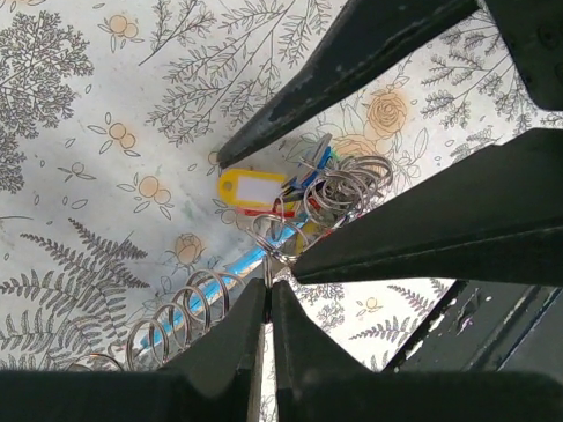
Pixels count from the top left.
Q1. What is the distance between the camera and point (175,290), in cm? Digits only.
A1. 27.3

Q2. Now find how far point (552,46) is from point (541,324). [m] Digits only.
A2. 0.277

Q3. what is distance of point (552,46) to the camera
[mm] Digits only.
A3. 104

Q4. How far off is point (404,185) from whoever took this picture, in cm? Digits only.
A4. 29.7

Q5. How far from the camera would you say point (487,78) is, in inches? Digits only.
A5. 11.9

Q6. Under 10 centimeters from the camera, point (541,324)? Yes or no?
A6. No

